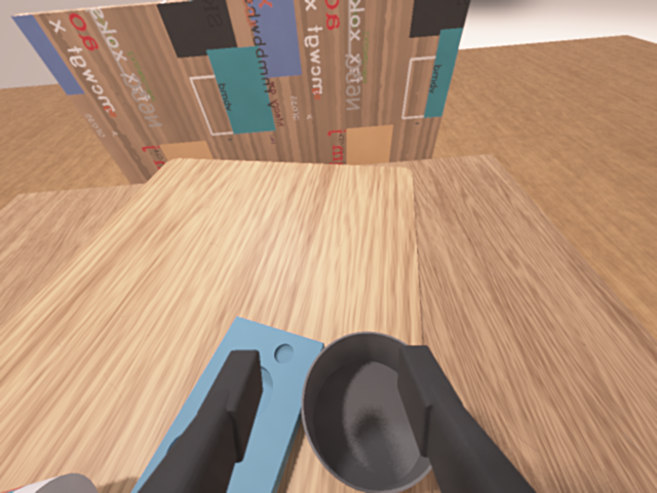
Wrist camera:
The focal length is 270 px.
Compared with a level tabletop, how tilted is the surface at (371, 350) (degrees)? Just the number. 89
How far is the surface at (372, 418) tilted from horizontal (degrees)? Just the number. 0
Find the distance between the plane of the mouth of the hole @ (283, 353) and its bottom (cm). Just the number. 0.3
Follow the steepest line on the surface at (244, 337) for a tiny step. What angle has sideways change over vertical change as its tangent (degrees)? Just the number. 90
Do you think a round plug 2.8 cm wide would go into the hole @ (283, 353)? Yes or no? no
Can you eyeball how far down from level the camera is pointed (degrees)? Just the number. 48
